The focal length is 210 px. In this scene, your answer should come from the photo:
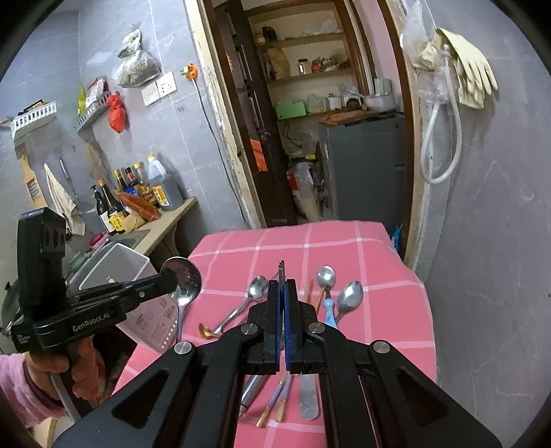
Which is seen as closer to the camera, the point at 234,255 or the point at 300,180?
the point at 234,255

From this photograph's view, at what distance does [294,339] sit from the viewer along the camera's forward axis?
0.074 meters

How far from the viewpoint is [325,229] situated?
0.442 m

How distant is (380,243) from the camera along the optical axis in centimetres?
36.0

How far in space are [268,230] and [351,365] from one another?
45.8 centimetres

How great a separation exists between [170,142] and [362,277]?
831mm

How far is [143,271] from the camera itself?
274 millimetres

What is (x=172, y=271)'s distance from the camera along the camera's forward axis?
180 millimetres

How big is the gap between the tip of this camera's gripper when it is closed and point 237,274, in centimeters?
29.3

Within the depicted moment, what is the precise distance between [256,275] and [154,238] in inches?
17.85

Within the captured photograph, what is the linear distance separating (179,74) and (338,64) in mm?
1527

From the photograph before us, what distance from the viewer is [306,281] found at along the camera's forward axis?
35.3 cm

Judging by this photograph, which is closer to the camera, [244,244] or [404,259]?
[244,244]

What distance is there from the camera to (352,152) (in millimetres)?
986

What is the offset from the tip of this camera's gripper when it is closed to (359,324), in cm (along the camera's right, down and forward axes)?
(11.3, 9.0, 12.8)

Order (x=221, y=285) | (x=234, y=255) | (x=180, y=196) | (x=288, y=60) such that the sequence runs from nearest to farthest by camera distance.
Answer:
(x=221, y=285)
(x=234, y=255)
(x=180, y=196)
(x=288, y=60)

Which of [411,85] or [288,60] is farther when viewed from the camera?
[288,60]

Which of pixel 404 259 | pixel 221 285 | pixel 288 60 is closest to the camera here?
pixel 221 285

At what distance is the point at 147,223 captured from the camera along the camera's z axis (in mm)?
771

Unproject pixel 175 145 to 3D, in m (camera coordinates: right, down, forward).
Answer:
(-0.411, -0.351, 0.738)

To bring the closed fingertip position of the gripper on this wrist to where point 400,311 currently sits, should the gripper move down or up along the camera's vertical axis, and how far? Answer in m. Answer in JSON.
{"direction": "down", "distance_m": 0.075}

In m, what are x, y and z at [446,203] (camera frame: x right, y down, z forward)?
(0.699, -0.119, 0.659)

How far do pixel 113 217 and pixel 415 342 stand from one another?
3.451ft

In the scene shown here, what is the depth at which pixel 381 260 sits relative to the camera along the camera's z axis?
1.089 ft

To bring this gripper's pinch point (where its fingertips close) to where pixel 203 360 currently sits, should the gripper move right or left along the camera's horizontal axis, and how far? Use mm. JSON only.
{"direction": "left", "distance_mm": 28}

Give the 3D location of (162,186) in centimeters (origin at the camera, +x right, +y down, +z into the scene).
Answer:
(-45.4, -18.1, 74.1)

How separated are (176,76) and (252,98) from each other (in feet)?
2.746
